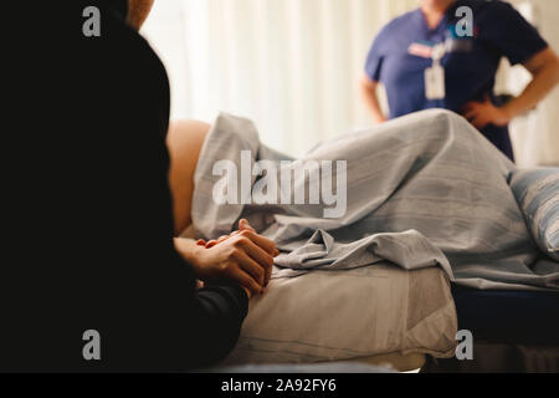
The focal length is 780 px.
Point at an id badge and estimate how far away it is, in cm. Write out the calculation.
Pixel: (435, 82)
Endpoints: (435, 64), (435, 98)
Size in the image = 98 - 64 = 34 px
Physical size ~ 9.0 cm
Distance = focal length * physical size / size in the image = 780 * 9.0 / 34 = 206.5 cm
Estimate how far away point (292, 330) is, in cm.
131.8
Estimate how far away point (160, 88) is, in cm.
112.1
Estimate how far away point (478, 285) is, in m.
1.388
